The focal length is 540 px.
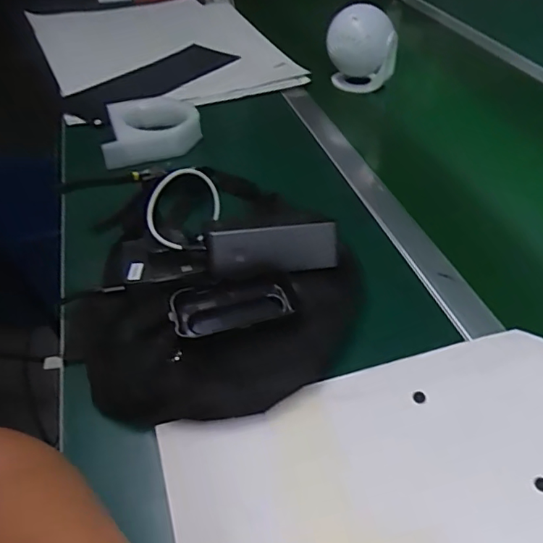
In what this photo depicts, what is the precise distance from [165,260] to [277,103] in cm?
48.4

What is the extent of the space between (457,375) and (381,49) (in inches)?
23.78

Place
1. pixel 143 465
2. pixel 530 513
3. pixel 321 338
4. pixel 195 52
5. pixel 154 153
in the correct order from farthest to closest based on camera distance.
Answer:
pixel 195 52 → pixel 154 153 → pixel 321 338 → pixel 143 465 → pixel 530 513

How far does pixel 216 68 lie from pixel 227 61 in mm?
29

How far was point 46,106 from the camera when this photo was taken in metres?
0.83

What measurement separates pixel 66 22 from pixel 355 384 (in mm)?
1150

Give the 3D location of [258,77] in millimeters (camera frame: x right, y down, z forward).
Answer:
(-24, -347, 973)

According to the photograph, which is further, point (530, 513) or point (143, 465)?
point (143, 465)

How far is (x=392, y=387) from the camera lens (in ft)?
1.46

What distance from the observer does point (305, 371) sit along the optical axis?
0.45 metres

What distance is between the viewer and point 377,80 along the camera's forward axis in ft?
3.07

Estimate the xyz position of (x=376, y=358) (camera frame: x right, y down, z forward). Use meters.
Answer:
(0.091, 0.075, 0.469)

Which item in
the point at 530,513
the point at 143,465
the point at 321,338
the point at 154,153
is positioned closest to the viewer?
the point at 530,513

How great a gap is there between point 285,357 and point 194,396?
0.08 meters

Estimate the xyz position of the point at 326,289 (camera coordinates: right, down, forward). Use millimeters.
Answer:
(50, 16, 495)

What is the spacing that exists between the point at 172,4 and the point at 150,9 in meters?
0.07

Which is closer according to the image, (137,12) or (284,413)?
(284,413)

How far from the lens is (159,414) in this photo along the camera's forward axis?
1.391 ft

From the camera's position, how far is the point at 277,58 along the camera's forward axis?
3.418 feet

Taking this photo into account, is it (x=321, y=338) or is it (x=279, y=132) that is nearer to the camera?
(x=321, y=338)

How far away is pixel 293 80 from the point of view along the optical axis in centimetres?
92.0

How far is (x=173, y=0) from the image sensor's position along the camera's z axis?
1336mm

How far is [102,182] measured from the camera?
0.70 m
